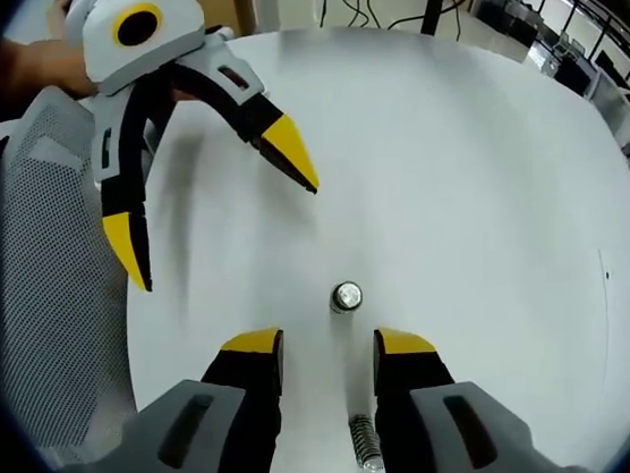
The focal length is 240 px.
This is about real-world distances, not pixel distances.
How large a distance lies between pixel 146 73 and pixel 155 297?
17.1cm

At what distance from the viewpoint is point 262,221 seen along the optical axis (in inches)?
7.20

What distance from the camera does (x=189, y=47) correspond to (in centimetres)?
10.4

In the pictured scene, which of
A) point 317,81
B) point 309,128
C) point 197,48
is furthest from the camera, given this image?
point 317,81

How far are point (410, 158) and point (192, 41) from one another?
201mm

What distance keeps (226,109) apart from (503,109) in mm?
354

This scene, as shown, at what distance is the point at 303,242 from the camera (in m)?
0.176

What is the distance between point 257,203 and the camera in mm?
189

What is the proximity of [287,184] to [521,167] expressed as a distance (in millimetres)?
264

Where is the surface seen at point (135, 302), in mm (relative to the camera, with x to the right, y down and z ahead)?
(-159, 60, 164)

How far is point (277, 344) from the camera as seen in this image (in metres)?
0.098

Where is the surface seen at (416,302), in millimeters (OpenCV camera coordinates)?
(72, 47, 157)

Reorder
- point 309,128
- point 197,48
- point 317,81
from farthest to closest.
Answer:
point 317,81
point 309,128
point 197,48

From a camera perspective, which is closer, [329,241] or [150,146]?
[329,241]

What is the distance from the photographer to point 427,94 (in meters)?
0.231

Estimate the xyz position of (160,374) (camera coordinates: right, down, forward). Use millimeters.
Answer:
(-126, 114, 142)

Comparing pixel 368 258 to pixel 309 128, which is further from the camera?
pixel 309 128

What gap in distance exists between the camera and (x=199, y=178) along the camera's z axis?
0.201 meters

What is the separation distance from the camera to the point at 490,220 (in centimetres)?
17.4

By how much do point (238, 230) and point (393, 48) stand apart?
35.3cm

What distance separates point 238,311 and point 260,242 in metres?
0.054

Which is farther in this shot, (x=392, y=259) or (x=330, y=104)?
(x=330, y=104)

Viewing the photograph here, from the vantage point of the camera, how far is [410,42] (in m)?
0.286
